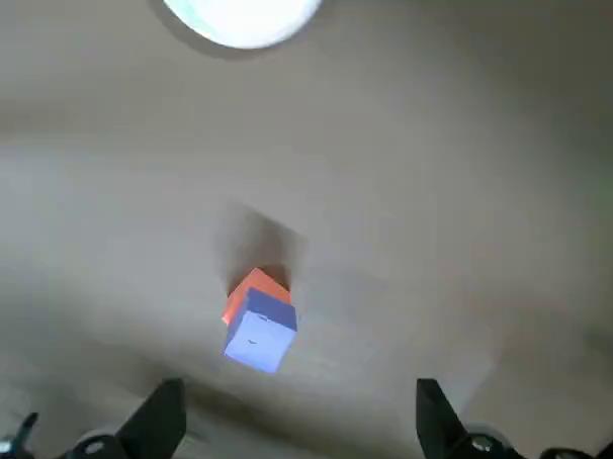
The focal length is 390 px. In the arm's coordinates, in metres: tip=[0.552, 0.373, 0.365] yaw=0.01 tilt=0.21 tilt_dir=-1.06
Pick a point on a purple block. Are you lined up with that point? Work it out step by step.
Purple block: pixel (260, 329)
Going straight down, the gripper lands at: (289, 203)
Error right in the image: about -0.035 m
Error up in the image: about -0.108 m
Image right, in the arm's axes = (cos(yaw), sin(yaw)) = (cos(0.01), sin(0.01)) = (1.000, 0.010)
Image up, in the arm's axes = (-sin(yaw), cos(yaw)) = (-0.010, 1.000)
Move = error right * image right + error up * image up = -0.035 * (1.000, 0.010) + (-0.108) * (-0.010, 1.000) = (-0.034, -0.108) m
Goal = tip + move = (0.552, 0.373) + (-0.034, -0.108) = (0.518, 0.265) m
Distance to move = sqrt((-0.034)^2 + (-0.108)^2) = 0.113 m
Lined up (within 0.02 m)? 0.113 >= 0.02, so no
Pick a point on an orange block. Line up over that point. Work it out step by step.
Orange block: pixel (254, 288)
Going straight down, the gripper lands at: (289, 203)
Error right in the image: about -0.045 m
Error up in the image: about -0.087 m
Image right, in the arm's axes = (cos(yaw), sin(yaw)) = (cos(0.01), sin(0.01)) = (1.000, 0.010)
Image up, in the arm's axes = (-sin(yaw), cos(yaw)) = (-0.010, 1.000)
Move = error right * image right + error up * image up = -0.045 * (1.000, 0.010) + (-0.087) * (-0.010, 1.000) = (-0.044, -0.087) m
Goal = tip + move = (0.552, 0.373) + (-0.044, -0.087) = (0.508, 0.286) m
Distance to move = sqrt((-0.044)^2 + (-0.087)^2) = 0.097 m
Lined up before moving (within 0.02 m)? 0.097 >= 0.02, so no
